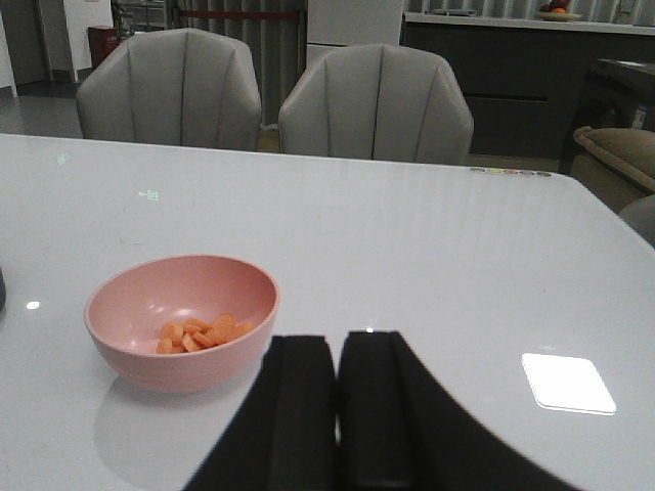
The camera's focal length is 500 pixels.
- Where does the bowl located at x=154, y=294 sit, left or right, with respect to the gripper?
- Confirmed: left.
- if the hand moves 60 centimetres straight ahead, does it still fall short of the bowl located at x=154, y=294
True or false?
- false
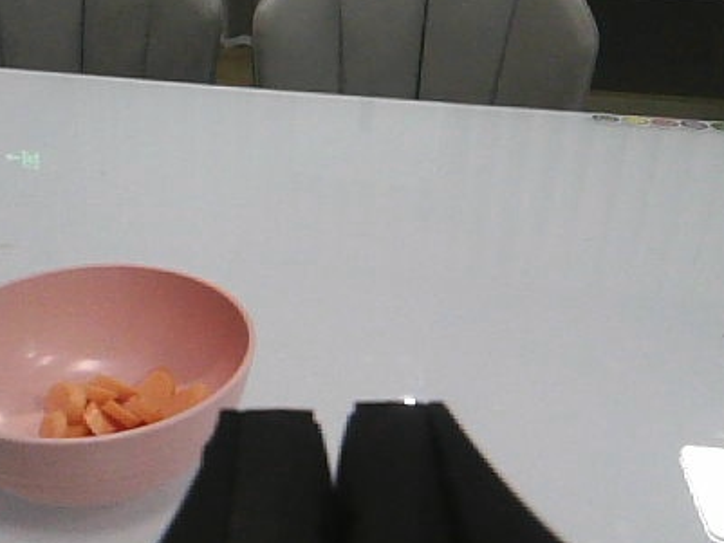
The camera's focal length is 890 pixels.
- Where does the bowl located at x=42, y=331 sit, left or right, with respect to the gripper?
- Confirmed: left.
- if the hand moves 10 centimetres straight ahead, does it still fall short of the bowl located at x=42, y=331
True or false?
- true
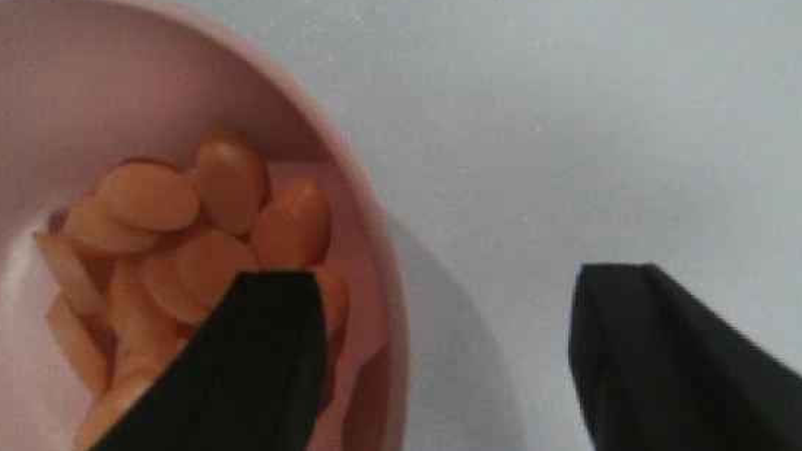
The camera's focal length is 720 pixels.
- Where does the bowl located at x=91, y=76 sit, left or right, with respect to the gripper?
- Confirmed: left.
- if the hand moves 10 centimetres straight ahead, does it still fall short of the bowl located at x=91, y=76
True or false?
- false
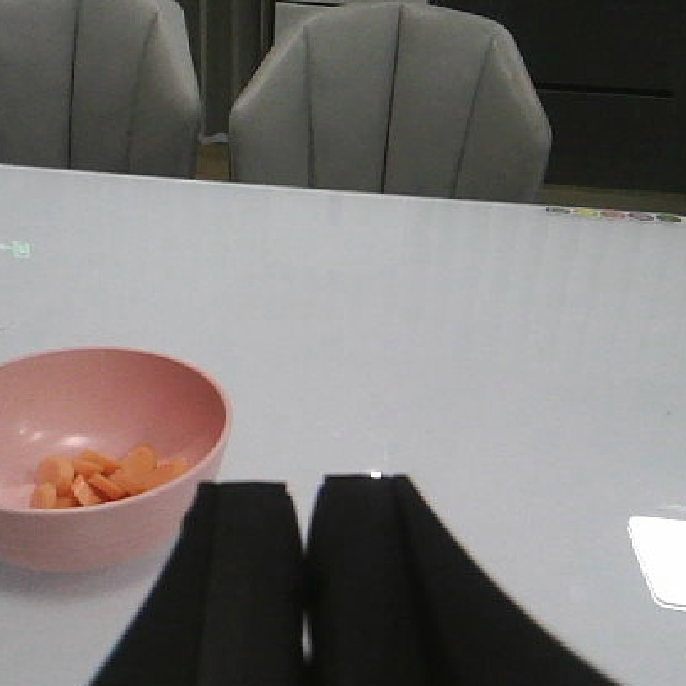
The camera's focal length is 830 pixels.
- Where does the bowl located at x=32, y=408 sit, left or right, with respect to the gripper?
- Confirmed: left.
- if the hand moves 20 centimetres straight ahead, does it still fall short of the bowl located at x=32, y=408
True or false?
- true
